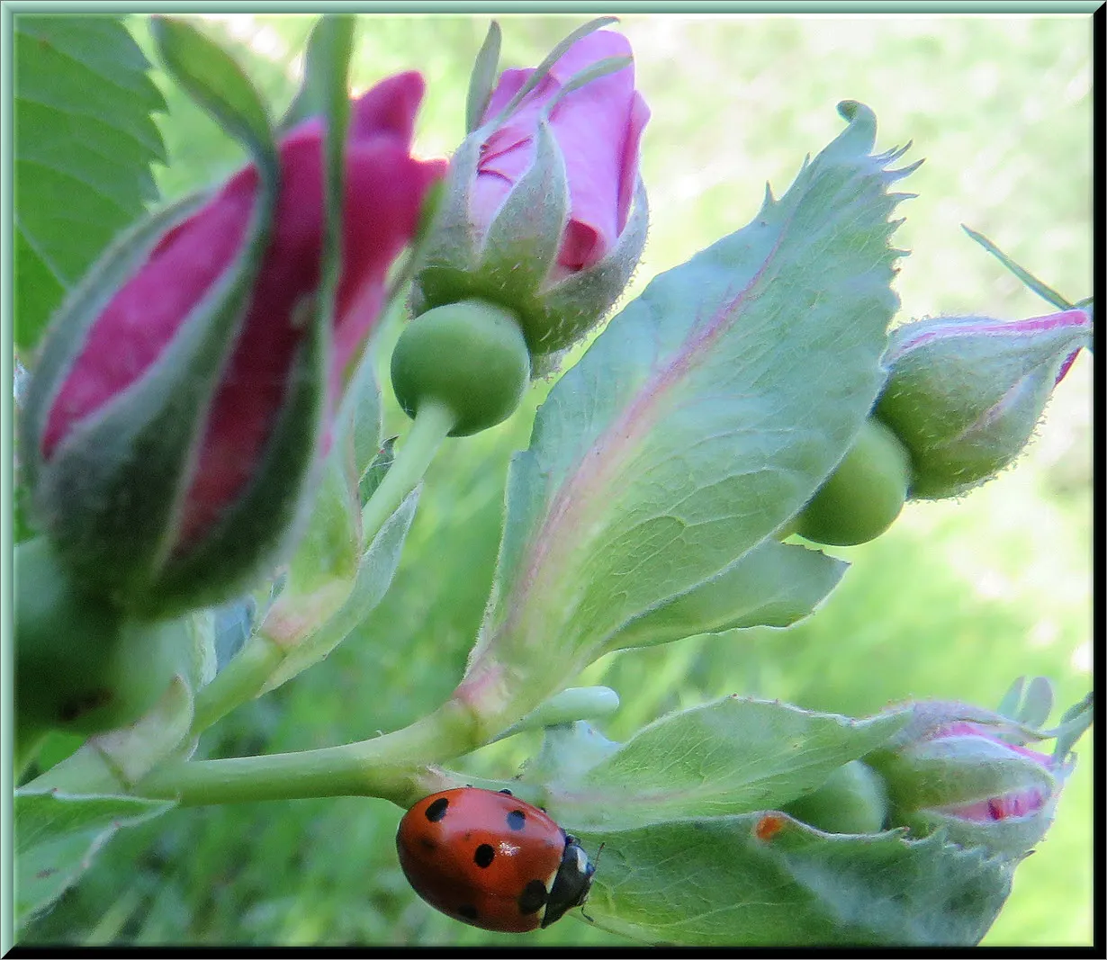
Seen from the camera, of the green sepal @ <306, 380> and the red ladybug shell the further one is the red ladybug shell.
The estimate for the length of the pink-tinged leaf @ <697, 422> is 2.5 cm.
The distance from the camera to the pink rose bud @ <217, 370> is 4.9 cm.
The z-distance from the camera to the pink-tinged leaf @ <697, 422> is 6.6 cm.
